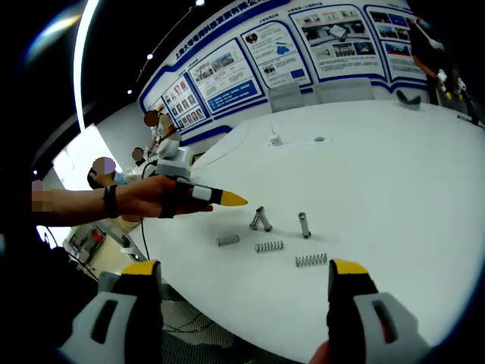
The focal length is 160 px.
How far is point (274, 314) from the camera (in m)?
0.174
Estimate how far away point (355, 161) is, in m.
0.345
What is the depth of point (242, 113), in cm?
247.8
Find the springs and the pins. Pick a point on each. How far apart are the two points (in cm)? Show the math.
Springs: at (269, 246), depth ~ 27.3 cm
Pins: at (303, 224), depth ~ 23.9 cm
Difference in the image plane ~ 6.8 cm
Depth difference = 27.3 - 23.9 = 3.4 cm
Total distance = sqrt(difference in the image plane**2 + depth difference**2) = sqrt(6.8**2 + 3.4**2) = 7.6 cm
